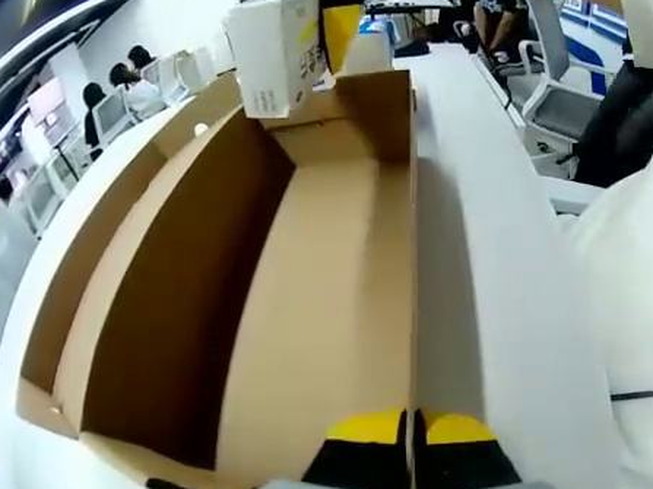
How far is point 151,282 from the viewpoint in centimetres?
16.7

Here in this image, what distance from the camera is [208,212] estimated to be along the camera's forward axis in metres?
0.224

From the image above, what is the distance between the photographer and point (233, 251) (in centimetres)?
25.1

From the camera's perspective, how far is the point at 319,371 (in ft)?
0.589

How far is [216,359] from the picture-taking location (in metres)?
0.204

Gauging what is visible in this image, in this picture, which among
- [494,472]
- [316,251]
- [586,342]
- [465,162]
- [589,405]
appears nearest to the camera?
[494,472]

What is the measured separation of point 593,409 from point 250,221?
30.2 cm

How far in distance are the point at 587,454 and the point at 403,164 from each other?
11.12 inches

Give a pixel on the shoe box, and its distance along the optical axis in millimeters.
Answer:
(310,286), 222 millimeters

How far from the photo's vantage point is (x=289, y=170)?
320 millimetres

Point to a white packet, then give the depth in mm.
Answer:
[270, 53], 119 mm

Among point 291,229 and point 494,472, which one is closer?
point 494,472

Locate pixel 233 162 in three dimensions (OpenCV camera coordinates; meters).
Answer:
(-0.083, -0.070, 0.253)

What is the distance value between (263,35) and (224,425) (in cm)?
21.6

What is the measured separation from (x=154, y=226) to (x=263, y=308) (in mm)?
99

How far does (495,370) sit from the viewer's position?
152mm

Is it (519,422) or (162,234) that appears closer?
(519,422)

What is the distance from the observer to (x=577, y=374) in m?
0.130

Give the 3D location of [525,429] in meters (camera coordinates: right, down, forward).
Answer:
(0.106, 0.104, 0.122)
